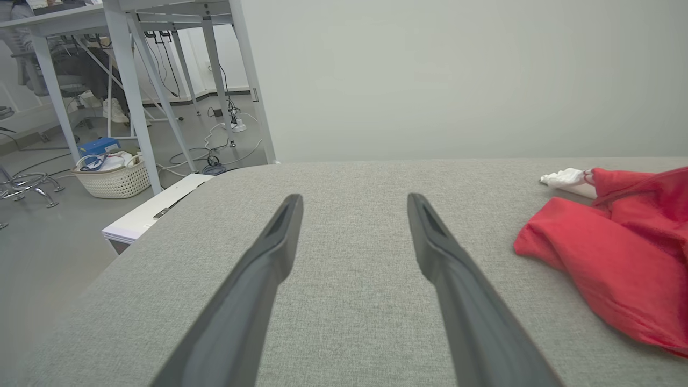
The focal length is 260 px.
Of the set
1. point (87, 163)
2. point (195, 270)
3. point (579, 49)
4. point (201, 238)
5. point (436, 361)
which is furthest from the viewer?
point (87, 163)

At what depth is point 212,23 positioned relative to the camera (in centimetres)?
131.5

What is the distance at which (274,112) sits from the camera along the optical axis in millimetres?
714

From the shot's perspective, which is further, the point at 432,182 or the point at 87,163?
the point at 87,163

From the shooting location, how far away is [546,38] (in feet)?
1.768

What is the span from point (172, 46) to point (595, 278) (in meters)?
3.038

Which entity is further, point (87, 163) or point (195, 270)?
point (87, 163)

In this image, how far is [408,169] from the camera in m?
0.435

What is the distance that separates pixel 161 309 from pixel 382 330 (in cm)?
20.8

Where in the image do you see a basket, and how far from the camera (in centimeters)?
(113, 172), 112.3 centimeters

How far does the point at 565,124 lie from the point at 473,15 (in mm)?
357

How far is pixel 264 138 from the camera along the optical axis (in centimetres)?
75.6

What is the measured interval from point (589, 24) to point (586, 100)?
167 mm

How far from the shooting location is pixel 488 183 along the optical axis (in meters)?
0.370

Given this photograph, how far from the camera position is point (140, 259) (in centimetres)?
31.4

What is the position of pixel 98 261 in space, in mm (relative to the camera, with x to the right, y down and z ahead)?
(-844, 263, 865)

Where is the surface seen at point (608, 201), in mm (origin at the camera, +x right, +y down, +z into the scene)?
(274, 17, 258)

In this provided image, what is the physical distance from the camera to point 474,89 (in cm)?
61.4
